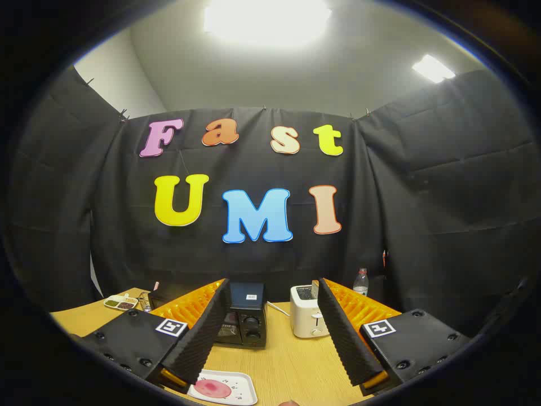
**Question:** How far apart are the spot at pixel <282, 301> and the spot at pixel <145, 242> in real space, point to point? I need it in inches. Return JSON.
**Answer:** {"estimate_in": 33.1}

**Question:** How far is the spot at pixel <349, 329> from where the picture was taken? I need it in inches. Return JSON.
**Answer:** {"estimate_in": 2.5}

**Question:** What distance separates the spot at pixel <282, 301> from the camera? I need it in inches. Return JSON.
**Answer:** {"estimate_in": 32.3}

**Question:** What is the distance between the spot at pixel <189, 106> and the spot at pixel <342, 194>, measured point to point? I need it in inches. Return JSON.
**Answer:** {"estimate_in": 120.9}

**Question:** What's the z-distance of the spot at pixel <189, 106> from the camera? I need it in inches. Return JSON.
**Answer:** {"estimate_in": 101.6}

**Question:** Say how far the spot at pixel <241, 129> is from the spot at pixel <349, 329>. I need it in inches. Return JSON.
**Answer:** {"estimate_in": 49.3}

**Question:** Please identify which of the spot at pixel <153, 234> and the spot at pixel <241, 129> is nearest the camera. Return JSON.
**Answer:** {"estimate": "spot at pixel <153, 234>"}

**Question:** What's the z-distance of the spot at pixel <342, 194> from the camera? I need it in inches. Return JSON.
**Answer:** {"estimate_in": 40.0}

